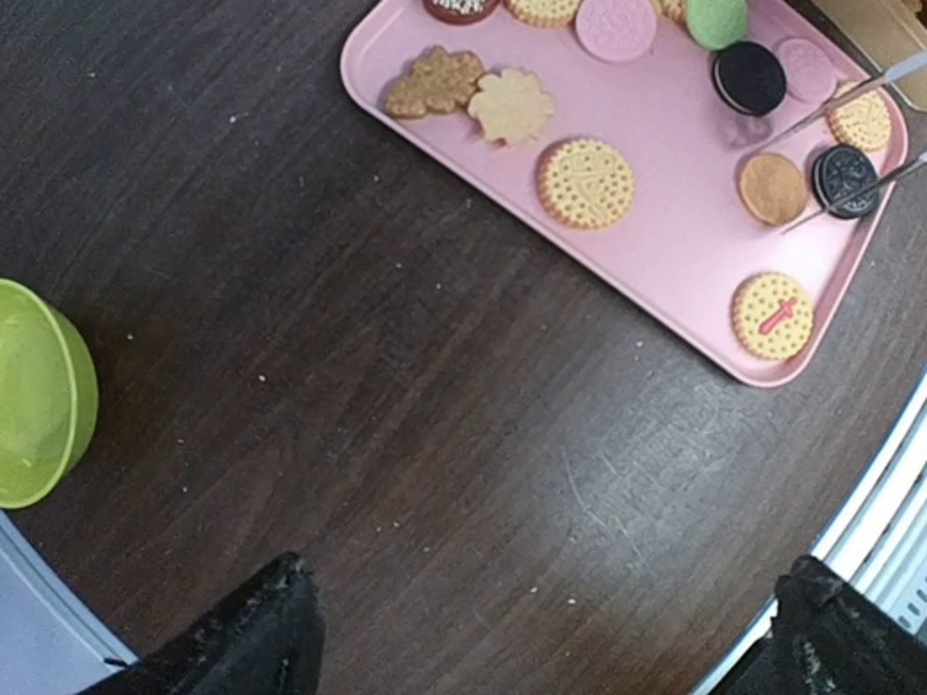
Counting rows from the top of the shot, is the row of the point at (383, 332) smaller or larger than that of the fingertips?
The row number is smaller for the point at (383, 332).

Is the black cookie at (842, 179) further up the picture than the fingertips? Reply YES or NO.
YES.

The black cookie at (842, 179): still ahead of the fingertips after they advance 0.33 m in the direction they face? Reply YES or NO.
NO

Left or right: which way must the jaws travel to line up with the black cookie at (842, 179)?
That's right.

